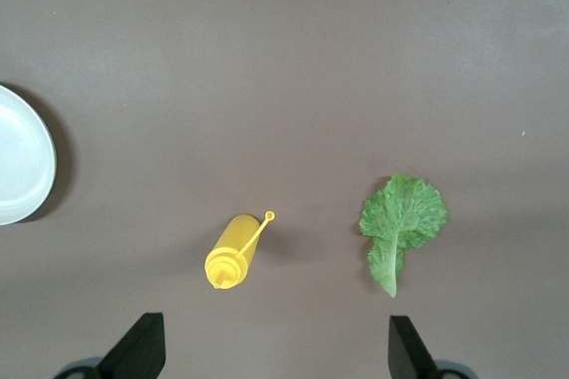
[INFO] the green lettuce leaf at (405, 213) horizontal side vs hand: Right.
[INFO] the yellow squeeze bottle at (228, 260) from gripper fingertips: 26.1 cm.
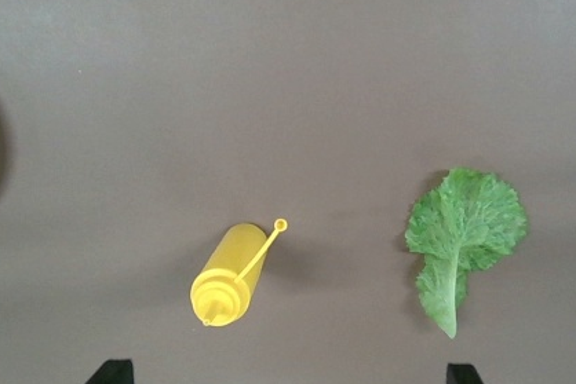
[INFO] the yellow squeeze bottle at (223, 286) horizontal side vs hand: Left.
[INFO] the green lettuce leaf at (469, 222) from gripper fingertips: 40.4 cm.
